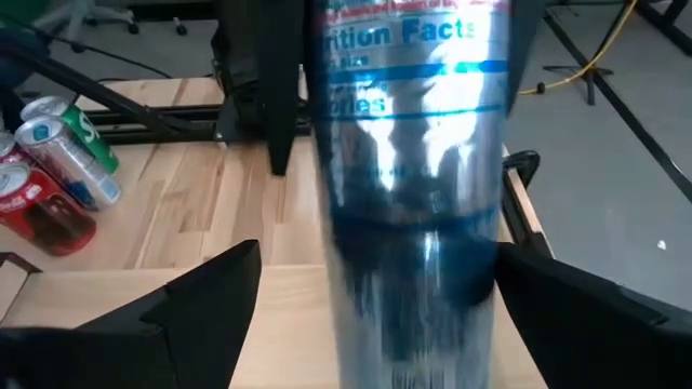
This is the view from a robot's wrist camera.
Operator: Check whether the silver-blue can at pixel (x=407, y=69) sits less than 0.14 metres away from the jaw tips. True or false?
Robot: True.
